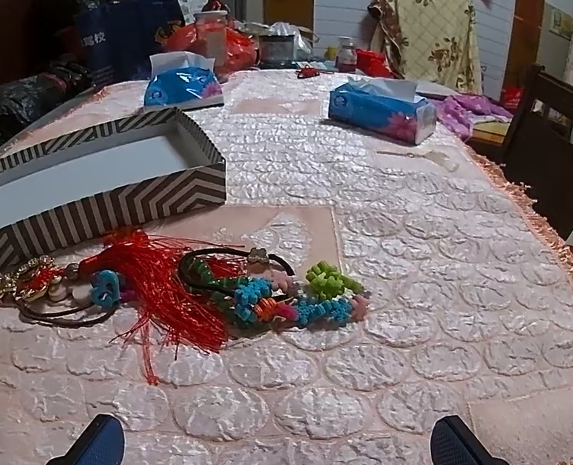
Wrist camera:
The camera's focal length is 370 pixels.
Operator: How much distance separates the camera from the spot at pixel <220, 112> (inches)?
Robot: 21.6in
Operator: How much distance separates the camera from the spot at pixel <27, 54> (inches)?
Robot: 44.1in
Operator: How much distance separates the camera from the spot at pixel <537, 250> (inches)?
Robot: 10.6in
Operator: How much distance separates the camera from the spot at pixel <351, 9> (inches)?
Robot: 97.2in
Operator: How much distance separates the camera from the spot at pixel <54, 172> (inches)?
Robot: 15.4in
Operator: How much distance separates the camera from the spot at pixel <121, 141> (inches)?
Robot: 17.2in
